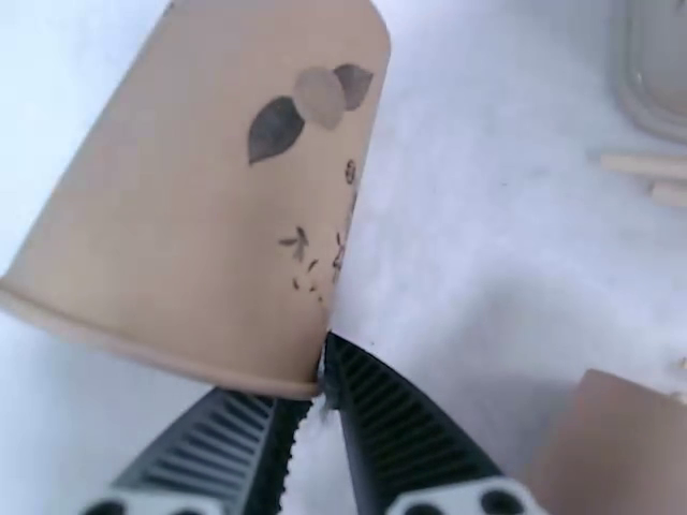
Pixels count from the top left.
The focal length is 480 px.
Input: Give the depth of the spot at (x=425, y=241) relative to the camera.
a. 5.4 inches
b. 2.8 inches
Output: a.
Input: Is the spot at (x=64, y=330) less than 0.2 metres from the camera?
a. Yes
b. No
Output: a.
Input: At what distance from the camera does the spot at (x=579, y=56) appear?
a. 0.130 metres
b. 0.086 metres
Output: a.
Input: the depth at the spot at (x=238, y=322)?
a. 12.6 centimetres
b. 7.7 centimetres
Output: a.
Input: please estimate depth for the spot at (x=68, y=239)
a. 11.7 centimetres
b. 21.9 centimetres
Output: a.
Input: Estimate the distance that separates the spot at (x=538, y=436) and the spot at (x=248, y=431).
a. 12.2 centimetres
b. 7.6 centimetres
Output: b.
